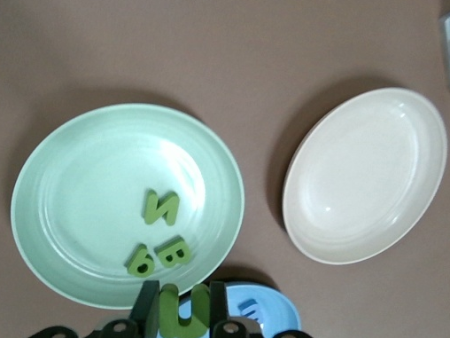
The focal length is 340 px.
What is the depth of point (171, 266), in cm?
34.4
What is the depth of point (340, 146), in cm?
35.8
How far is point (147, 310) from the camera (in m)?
0.133
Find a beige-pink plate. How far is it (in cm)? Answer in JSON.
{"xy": [367, 175], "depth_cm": 38.2}
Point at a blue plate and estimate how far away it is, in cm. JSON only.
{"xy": [278, 308], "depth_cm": 40.9}
